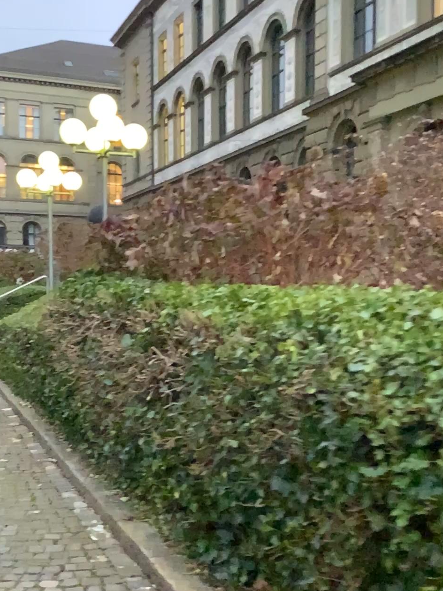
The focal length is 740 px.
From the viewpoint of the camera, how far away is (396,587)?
7.92 ft

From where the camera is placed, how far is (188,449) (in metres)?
3.71

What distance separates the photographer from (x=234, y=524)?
3.45 metres

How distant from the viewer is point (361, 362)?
267 centimetres

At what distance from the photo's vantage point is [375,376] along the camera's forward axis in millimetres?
2553

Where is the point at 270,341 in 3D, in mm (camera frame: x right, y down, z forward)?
(217, 205, 3326)

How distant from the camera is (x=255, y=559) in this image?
333 cm

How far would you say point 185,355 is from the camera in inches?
160

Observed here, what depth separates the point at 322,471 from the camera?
269 cm

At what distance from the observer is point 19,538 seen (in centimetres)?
432

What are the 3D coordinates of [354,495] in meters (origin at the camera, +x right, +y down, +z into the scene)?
(0.46, 0.69, 2.53)

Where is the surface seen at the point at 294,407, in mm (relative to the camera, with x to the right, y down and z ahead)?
(289, 446, 2930)
